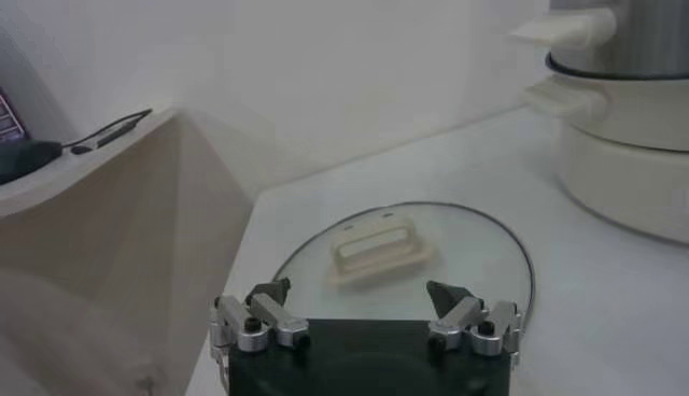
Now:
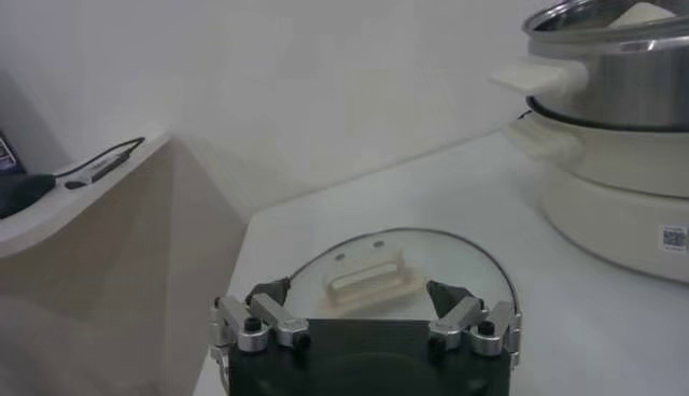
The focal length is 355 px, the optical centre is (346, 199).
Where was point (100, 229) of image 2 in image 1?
[107, 205]
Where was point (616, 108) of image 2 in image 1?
[646, 56]
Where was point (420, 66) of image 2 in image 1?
[432, 40]
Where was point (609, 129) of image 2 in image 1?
[637, 81]
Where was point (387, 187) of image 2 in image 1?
[396, 164]
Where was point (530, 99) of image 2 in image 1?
[549, 60]
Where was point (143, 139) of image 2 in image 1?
[150, 111]
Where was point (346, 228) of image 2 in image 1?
[354, 203]
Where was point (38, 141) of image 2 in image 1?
[45, 114]
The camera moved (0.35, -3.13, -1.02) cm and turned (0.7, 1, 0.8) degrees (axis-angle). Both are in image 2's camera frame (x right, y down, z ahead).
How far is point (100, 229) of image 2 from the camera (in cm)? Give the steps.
In image 1: (107, 205)
Lens distortion: small
With the camera's turn undone = (107, 205) rotated by (-0.7, -1, -0.8) degrees = (98, 213)
Shift in y = 213 - 229 = -16 px
Pixels from centre = 213 - 199 = 14 px
Depth = (focal length · move down - pixels from centre · move ahead) / shift = (355 · (-3.13) - 14 · (-1.02)) / (-16) = (-1111.15 - (-14.28)) / (-16) = -1096.87 / (-16) = 68.6 cm
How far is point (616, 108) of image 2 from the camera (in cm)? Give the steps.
In image 1: (646, 56)
Lens distortion: small
With the camera's turn undone = (646, 56) rotated by (-0.7, -1, -0.8) degrees = (632, 59)
Shift in y = 59 - 108 = -49 px
Pixels from centre = 59 - 199 = -140 px
Depth = (focal length · move down - pixels from centre · move ahead) / shift = (355 · (-3.13) - (-140) · (-1.02)) / (-49) = (-1111.15 - 142.8) / (-49) = -1253.95 / (-49) = 25.6 cm
